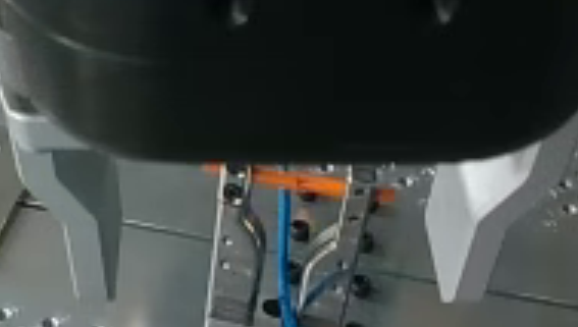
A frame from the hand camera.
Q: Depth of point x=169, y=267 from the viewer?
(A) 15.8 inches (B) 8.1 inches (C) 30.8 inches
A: A
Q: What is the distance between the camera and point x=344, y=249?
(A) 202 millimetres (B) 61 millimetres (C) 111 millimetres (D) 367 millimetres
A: A
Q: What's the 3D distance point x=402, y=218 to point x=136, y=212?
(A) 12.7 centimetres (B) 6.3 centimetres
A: A
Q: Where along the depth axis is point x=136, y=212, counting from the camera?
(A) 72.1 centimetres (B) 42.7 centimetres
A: B
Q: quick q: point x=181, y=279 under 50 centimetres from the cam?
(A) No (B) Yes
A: B
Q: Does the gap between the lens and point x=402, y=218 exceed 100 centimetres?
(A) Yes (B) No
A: B
